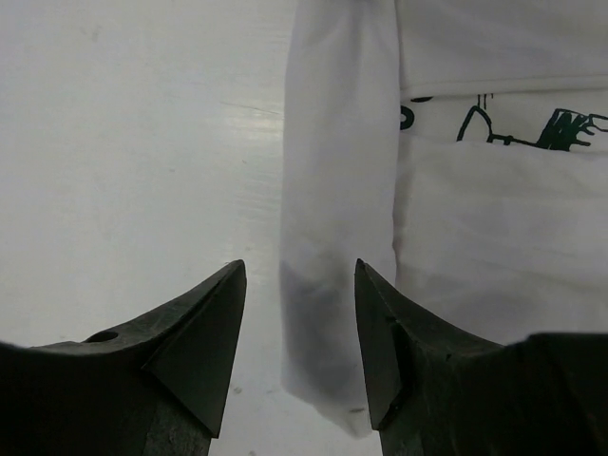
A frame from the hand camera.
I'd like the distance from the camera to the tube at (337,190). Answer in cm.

18 cm

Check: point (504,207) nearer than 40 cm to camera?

Yes

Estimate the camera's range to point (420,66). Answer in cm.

17 cm

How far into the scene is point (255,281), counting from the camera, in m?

0.20 m

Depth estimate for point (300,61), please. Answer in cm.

18 cm

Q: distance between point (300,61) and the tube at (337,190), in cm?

7 cm

